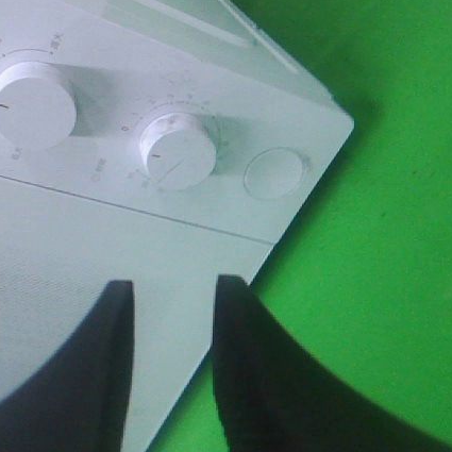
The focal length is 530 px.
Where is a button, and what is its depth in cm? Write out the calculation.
Pixel: (272, 174)
Opposite edges: (246, 192), (300, 157)
Size in the image = √((300 - 246)² + (192 - 157)²) = 64 px
True size ≈ 3.5 cm
Depth = focal length · true size / size in the image = 530 · 3.5 / 64 = 29.0 cm
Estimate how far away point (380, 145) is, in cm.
29.2
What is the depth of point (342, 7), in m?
0.36
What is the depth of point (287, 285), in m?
0.33
